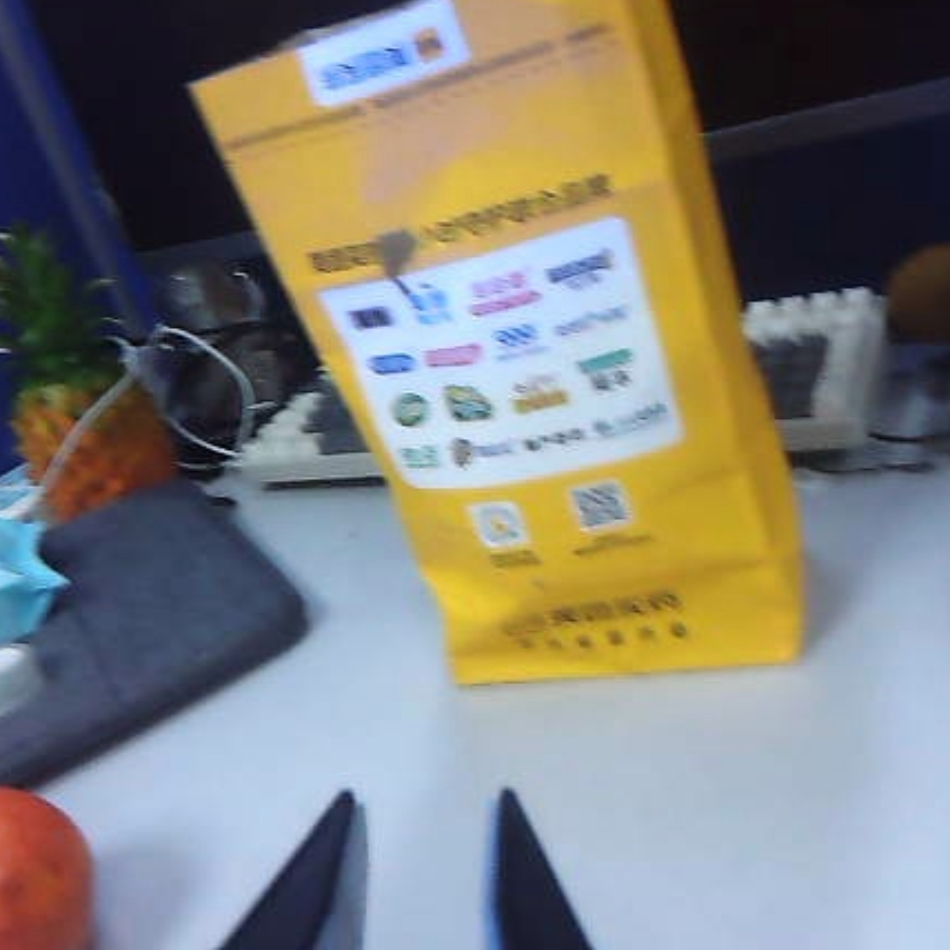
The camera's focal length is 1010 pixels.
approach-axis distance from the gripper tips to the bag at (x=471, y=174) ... 259 mm.
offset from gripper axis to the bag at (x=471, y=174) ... 13 mm to the left and 24 mm down.
